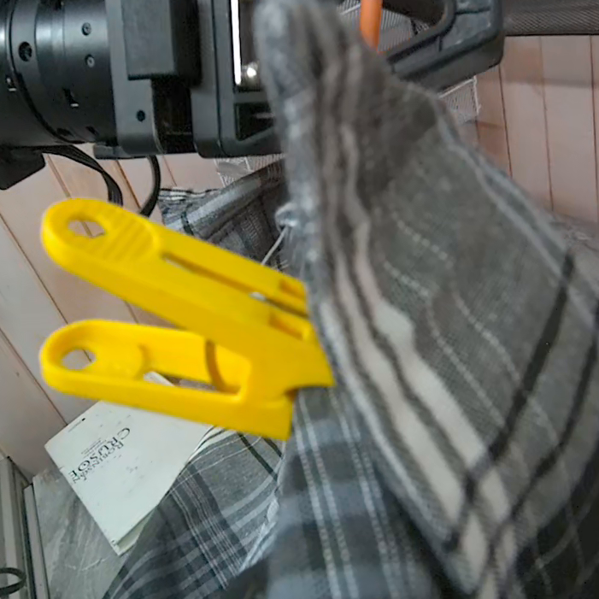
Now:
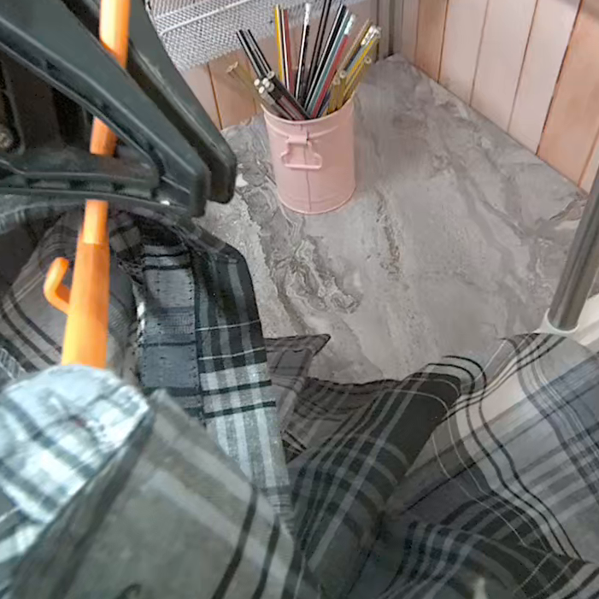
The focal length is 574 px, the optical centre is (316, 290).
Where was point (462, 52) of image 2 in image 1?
[532, 167]
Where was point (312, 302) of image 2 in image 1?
hidden
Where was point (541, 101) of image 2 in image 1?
out of view
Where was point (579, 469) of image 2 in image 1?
out of view
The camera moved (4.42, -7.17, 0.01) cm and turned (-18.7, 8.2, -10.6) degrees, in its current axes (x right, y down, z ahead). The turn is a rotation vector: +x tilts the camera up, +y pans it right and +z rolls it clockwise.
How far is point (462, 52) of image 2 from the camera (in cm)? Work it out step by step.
Same point in image 1: (532, 167)
Lens distortion: small, but non-square pixels can throw off triangulation
Depth by eye ≈ 74.9 cm
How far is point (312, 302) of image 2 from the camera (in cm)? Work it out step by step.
Same point in image 1: hidden, so can't triangulate
Depth by eye ≈ 56.5 cm
